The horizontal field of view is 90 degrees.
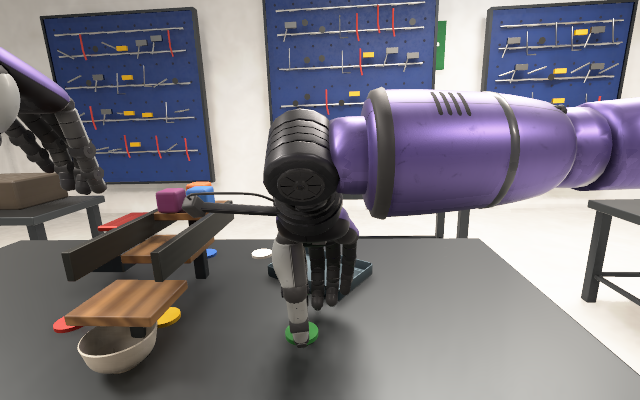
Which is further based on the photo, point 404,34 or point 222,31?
point 222,31

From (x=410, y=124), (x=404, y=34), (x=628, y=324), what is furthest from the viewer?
(x=404, y=34)

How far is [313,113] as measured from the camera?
1.163 ft

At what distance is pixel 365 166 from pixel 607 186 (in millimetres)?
258

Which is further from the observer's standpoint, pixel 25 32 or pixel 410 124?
pixel 25 32

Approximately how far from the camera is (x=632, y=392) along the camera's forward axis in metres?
0.440

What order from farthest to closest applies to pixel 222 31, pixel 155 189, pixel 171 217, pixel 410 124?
pixel 155 189 → pixel 222 31 → pixel 171 217 → pixel 410 124

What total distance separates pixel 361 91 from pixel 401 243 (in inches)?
121.11

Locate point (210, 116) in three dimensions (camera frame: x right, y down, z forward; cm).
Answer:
(-139.6, -106.5, 406.7)

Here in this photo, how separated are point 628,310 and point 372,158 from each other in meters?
2.479

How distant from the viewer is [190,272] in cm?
84.7

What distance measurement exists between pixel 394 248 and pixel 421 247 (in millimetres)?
82

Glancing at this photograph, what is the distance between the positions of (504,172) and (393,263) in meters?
0.592

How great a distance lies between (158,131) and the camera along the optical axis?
4.008 metres

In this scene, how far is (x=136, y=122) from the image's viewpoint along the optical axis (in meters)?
4.000

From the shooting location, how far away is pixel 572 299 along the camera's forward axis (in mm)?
2020

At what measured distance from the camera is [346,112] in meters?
3.795

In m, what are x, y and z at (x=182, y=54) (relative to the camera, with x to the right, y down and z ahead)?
(-1.625, -1.720, 3.770)

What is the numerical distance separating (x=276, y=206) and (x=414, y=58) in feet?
12.041

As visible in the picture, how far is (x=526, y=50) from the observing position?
341.1 cm

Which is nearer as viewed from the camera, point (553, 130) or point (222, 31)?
point (553, 130)

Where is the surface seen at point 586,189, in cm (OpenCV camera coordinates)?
(29.6, -1.2, 35.4)

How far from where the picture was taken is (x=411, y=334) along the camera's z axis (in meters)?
0.574
